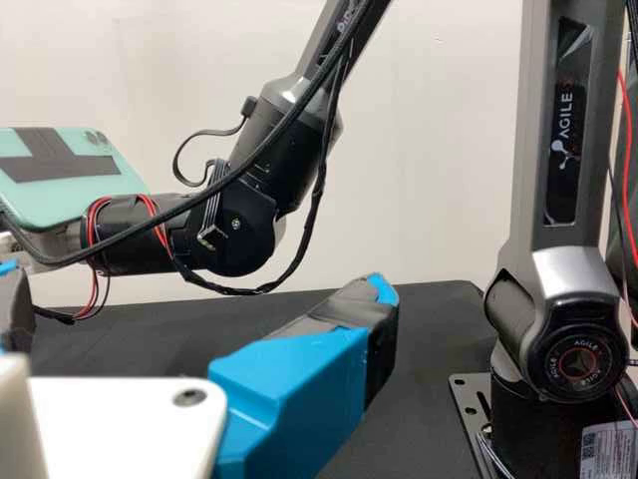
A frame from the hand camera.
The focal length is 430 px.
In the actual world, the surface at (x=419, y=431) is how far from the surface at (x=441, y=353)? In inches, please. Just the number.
4.8
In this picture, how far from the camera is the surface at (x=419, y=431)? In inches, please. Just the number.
15.5
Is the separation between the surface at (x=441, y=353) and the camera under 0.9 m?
yes
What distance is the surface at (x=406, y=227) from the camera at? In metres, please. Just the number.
0.664
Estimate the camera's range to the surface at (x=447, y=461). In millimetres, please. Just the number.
364
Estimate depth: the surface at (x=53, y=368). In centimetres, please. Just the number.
54.1
